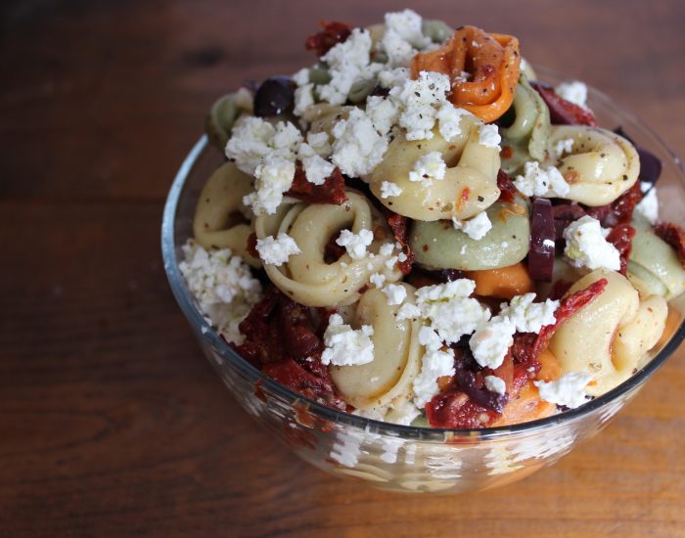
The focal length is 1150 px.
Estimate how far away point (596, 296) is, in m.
0.24
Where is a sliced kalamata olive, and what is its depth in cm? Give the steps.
Pixel: (541, 241)
Edges: (541, 281), (542, 198)
Size in pixels = √((542 − 541)² + (281 − 198)²) = 83 px
True size ≈ 1.8 cm
Depth = focal length × true size ÷ size in pixels = 1150 × 1.8 ÷ 83 = 24.9 cm
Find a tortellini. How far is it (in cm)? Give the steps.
Pixel: (313, 244)
Edges: (258, 238), (395, 251)
Size in pixels = √((395 − 258)² + (251 − 238)²) = 138 px
True size ≈ 3.0 cm
Depth = focal length × true size ÷ size in pixels = 1150 × 3.0 ÷ 138 = 25.0 cm
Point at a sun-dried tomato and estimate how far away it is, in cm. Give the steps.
Pixel: (564, 109)
Edges: (530, 84), (595, 126)
Size in pixels = √((595 − 530)² + (126 − 84)²) = 77 px
True size ≈ 1.9 cm
Depth = focal length × true size ÷ size in pixels = 1150 × 1.9 ÷ 77 = 28.4 cm
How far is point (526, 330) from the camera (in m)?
0.24
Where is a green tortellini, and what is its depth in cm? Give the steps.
Pixel: (472, 250)
Edges: (412, 250), (529, 233)
Size in pixels = √((529 − 412)² + (250 − 233)²) = 118 px
True size ≈ 2.5 cm
Depth = focal length × true size ÷ size in pixels = 1150 × 2.5 ÷ 118 = 24.4 cm
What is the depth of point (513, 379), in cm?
23.8
